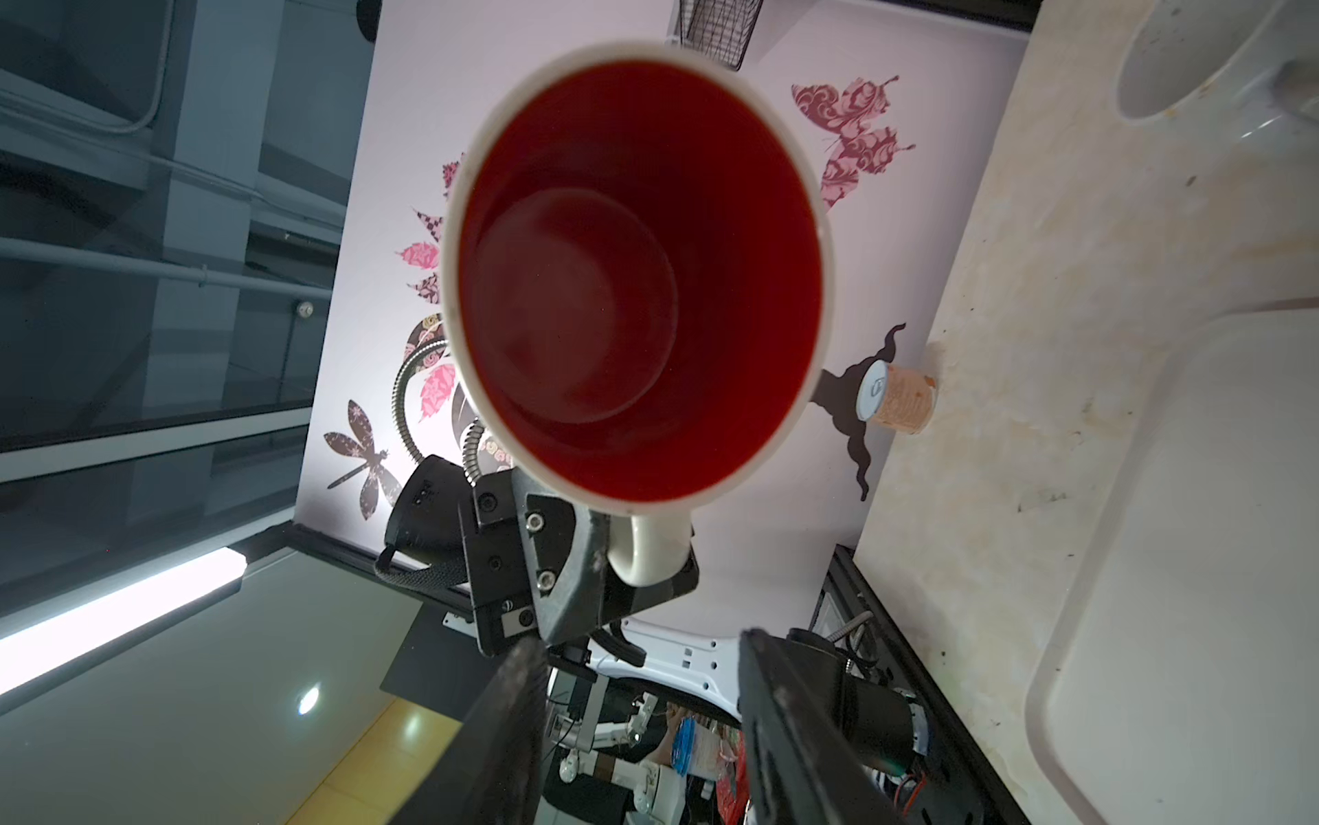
- width across the red-lined mug @ (639, 253): 8.4 centimetres
- the white mug @ (1179, 78) camera distance: 25.0 centimetres
